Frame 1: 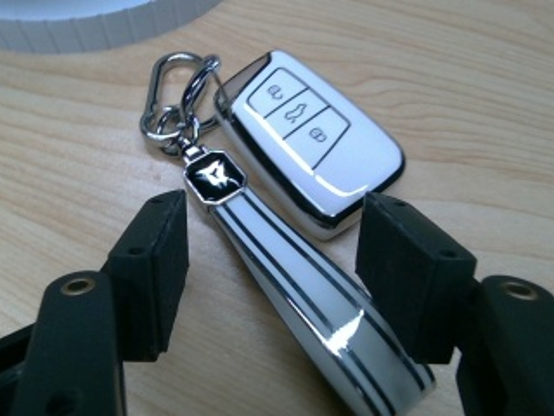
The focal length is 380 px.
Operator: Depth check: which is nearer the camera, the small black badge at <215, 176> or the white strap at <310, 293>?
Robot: It looks like the white strap is nearer.
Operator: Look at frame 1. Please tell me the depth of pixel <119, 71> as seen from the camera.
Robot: That's 14.4 cm.
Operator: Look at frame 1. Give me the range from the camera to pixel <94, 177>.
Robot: 12.2 cm from the camera.
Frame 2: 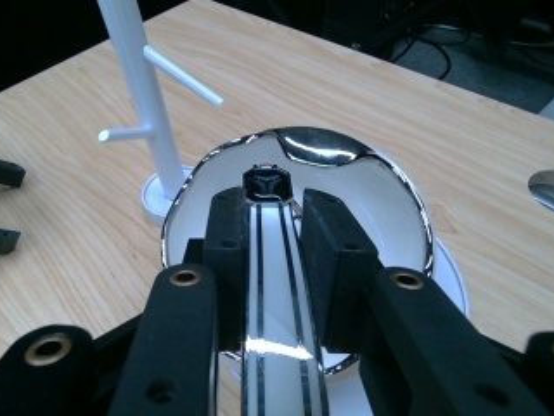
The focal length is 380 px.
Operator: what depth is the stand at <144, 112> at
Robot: I'd say 23.6 cm.
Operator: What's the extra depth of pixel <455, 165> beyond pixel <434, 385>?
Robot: Something like 28.5 cm.
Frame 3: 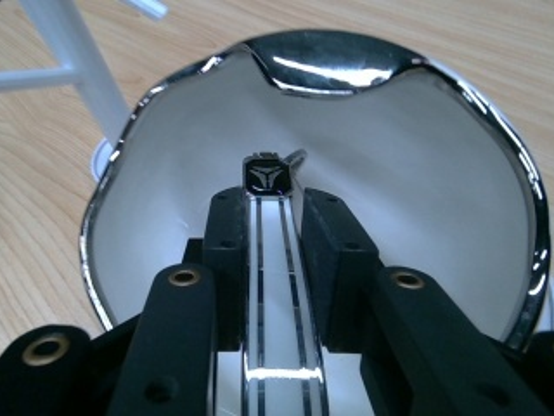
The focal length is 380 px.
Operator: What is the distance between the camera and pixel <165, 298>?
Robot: Somewhere near 6.4 cm.
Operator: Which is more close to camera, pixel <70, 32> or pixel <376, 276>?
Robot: Pixel <376, 276>, I think.
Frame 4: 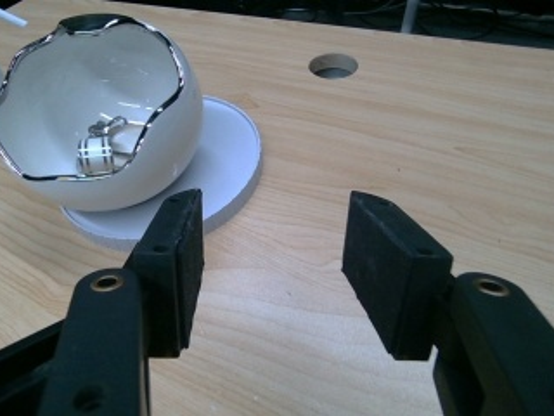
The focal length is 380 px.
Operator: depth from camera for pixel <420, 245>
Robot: It's about 7.8 cm away.
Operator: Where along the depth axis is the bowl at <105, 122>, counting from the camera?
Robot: Looks like 28.5 cm.
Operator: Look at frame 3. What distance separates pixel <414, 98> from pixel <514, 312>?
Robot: ~6.0 cm
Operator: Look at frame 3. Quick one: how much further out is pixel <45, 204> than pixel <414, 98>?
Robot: Pixel <45, 204> sits 12.3 cm further back.
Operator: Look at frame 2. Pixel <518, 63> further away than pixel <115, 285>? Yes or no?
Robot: yes
